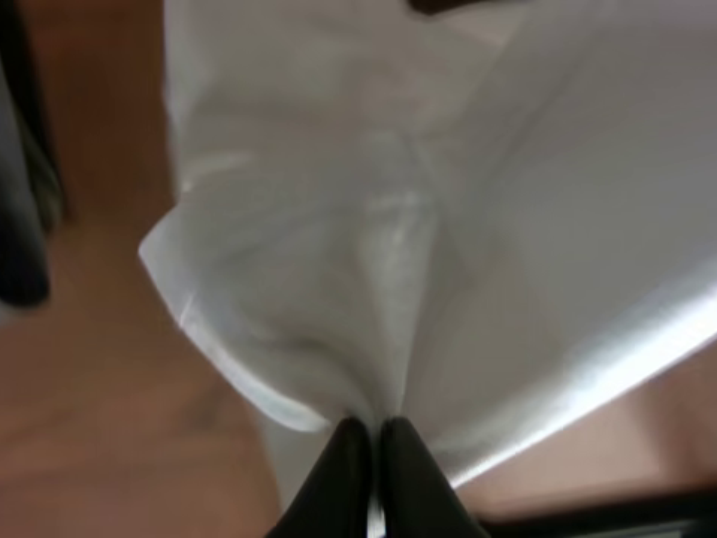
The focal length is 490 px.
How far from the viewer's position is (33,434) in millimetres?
344

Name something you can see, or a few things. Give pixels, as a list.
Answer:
- white cloth (387,269)

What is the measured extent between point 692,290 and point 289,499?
0.303 metres

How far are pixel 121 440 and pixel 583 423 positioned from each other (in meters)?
0.310

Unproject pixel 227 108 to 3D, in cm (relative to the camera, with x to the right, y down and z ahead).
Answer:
(-5.6, -6.8, 20.9)

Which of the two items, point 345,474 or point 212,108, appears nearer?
point 345,474

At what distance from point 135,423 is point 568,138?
31.4 cm

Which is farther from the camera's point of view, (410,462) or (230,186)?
(230,186)

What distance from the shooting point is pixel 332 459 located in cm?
7.3

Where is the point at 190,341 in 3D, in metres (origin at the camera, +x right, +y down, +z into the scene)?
(-0.098, 0.042, 0.285)

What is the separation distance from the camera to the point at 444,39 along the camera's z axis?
18.4 centimetres

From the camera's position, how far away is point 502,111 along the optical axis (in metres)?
0.191

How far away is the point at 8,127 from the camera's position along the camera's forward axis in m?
0.192

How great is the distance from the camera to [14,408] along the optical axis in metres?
0.331

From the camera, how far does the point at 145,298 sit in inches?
10.64

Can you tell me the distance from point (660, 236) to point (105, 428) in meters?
0.353

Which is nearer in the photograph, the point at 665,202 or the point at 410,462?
the point at 410,462

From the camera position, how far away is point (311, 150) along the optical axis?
0.715 ft
